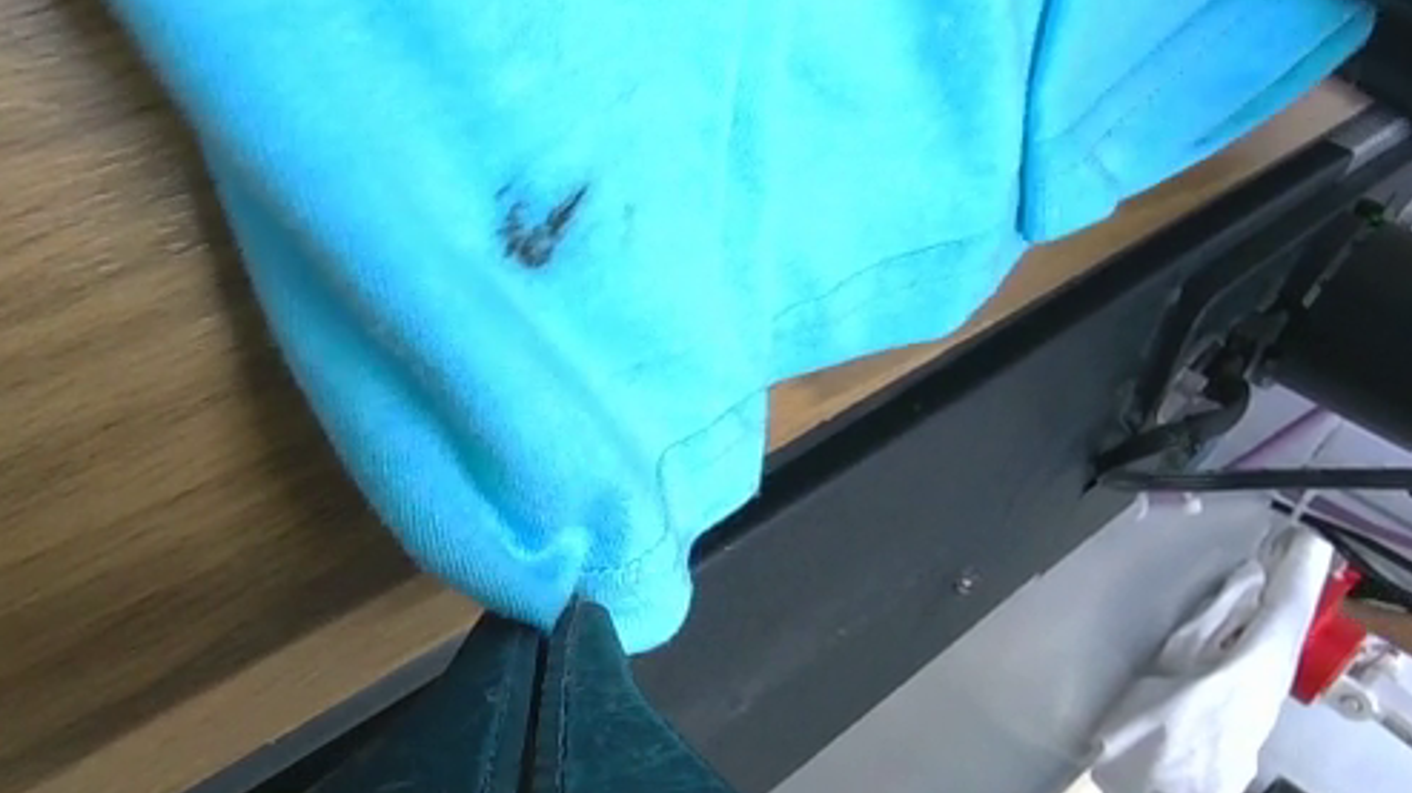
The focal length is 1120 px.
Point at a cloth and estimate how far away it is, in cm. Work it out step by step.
Location: (1181, 737)
Edge pixels: (1164, 650), (1278, 710)
Span in pixels = √((1278 − 1164)² + (710 − 650)²) = 129 px
Real span ≈ 7.9 cm
Depth = focal length × real span / span in pixels = 1120 × 7.9 / 129 = 68.6 cm
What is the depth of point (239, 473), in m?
0.121
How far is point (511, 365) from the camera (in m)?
0.116
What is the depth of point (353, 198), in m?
0.098
